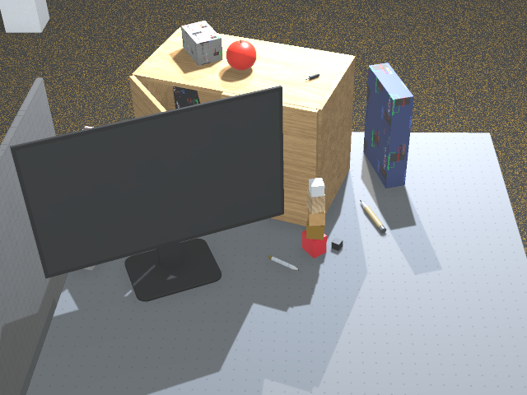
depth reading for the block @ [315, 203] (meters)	1.98
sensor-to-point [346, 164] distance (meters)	2.33
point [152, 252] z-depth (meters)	2.10
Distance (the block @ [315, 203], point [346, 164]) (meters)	0.38
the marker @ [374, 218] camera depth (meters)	2.17
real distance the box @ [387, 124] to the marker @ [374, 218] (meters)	0.26
